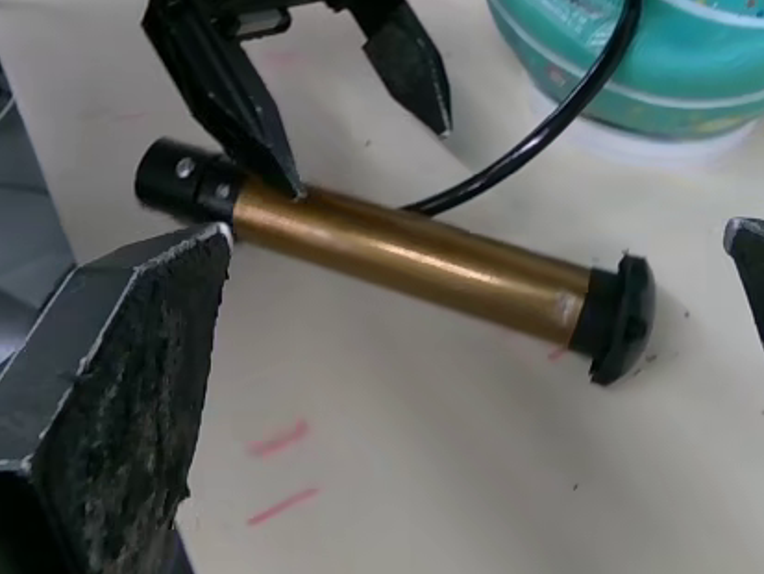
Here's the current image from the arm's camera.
[request] The gold cylinder: how wide?
[reply] Approx. 2.7 cm.
[request] What's your best estimate of how long the gold cylinder is?
[reply] Approx. 12.7 cm.
[request] Work out how far the gold cylinder is from the camera's viewpoint.
[reply] Approx. 25.0 cm.
